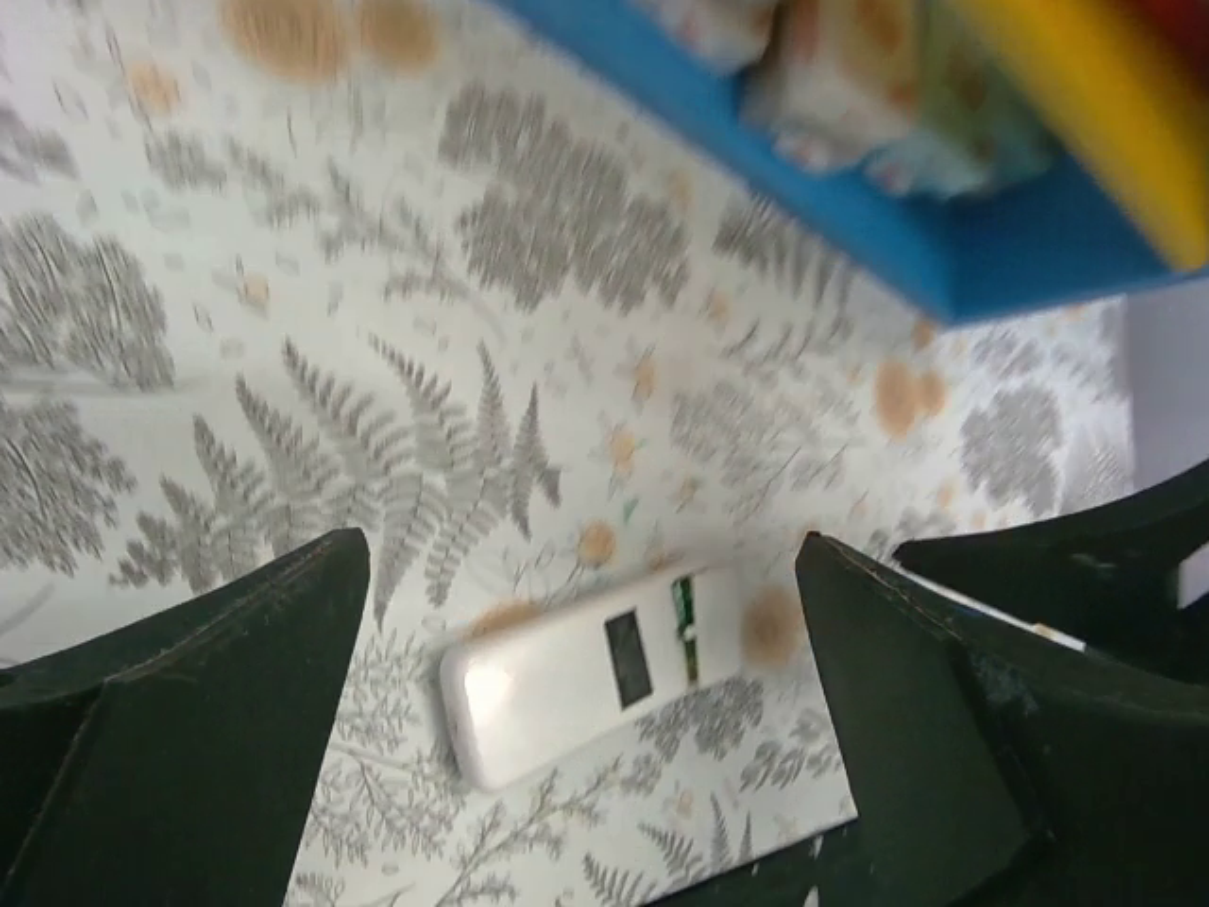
Could you tell me the width of the remote control?
A. 3.9 inches
B. 1.1 inches
C. 7.3 inches
D. 2.1 inches

D. 2.1 inches

